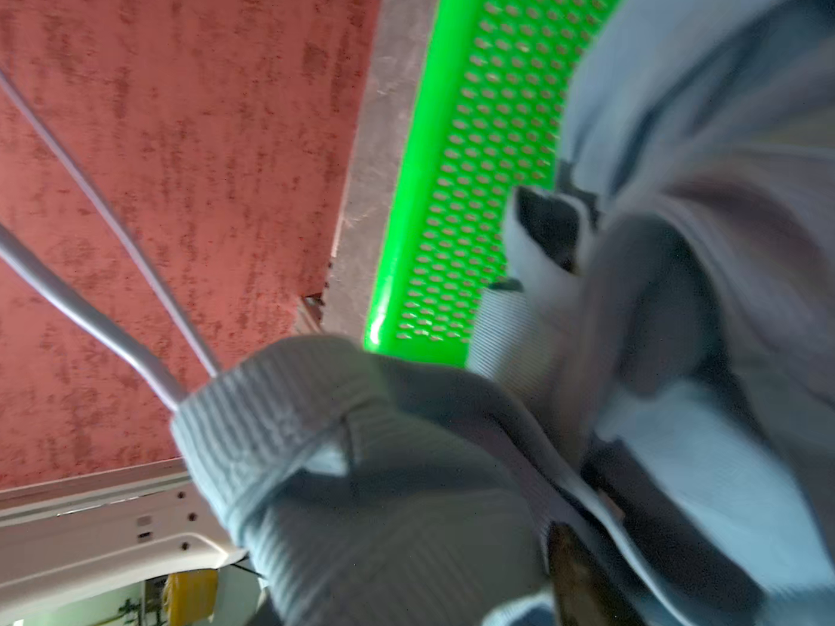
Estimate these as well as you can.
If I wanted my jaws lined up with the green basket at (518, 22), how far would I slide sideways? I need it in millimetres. Right by 39 millimetres
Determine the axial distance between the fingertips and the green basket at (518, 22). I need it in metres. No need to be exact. 0.18 metres
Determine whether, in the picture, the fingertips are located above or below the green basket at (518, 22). Below
